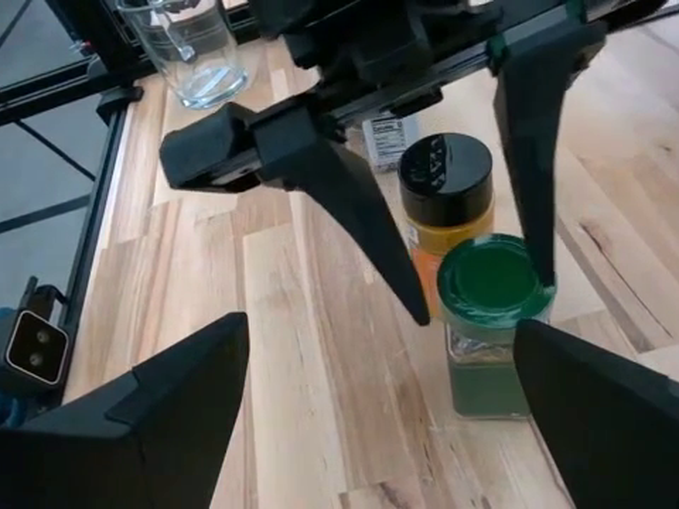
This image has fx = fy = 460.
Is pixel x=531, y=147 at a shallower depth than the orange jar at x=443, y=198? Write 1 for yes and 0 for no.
1
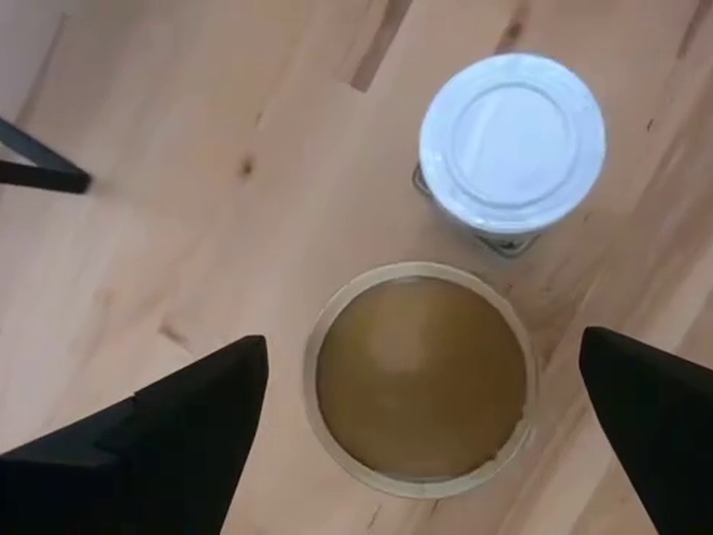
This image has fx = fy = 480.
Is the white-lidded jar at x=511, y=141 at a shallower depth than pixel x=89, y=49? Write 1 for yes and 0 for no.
1
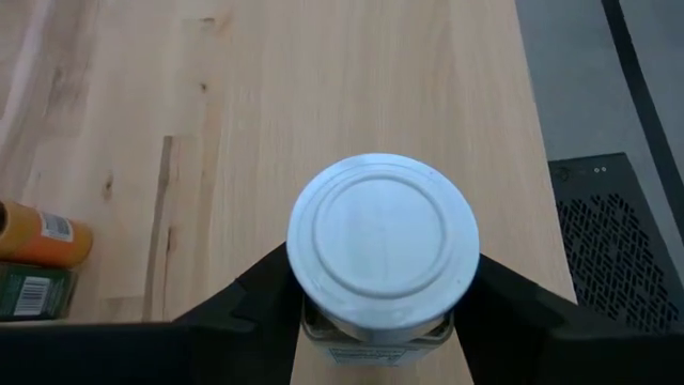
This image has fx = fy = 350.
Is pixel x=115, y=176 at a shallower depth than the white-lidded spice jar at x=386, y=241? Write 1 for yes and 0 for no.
0
